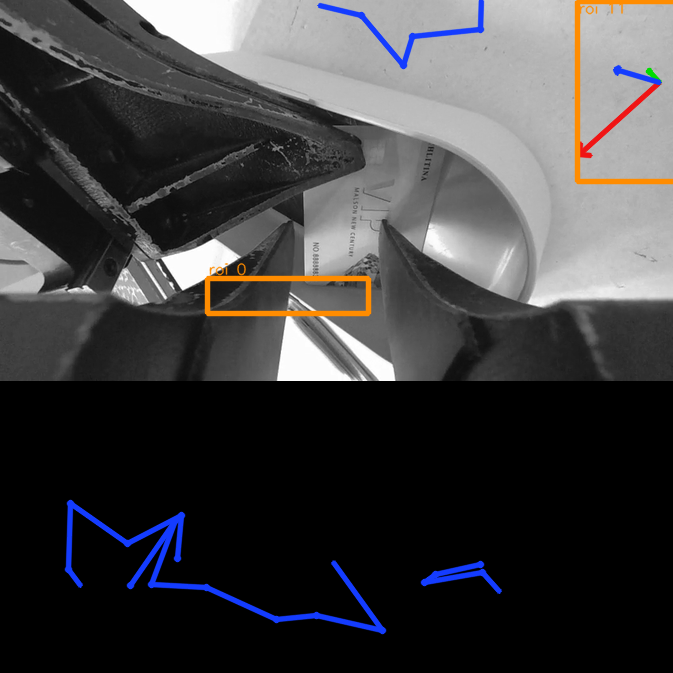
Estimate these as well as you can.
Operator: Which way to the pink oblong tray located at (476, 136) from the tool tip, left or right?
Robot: Looks like right.
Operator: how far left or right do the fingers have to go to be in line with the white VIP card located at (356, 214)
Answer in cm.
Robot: Estimate: 0.9 centimeters to the right.
